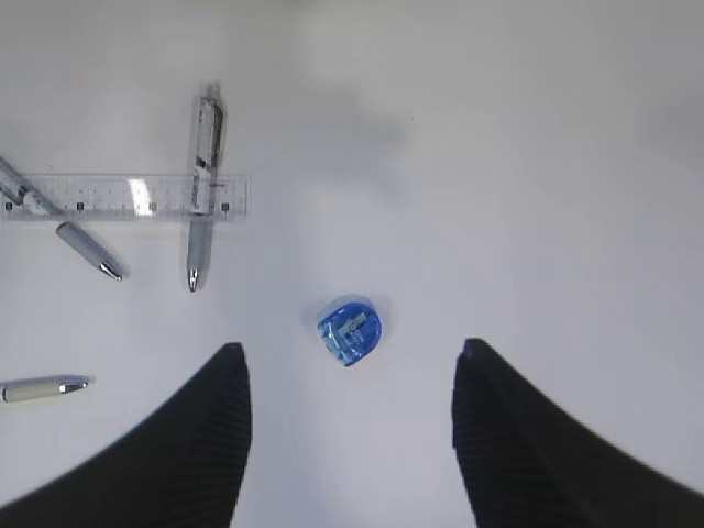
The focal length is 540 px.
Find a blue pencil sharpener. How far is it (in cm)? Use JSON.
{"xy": [350, 332], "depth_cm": 36.1}
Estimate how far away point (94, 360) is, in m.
0.38
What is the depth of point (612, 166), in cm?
38.0
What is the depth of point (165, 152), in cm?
38.9
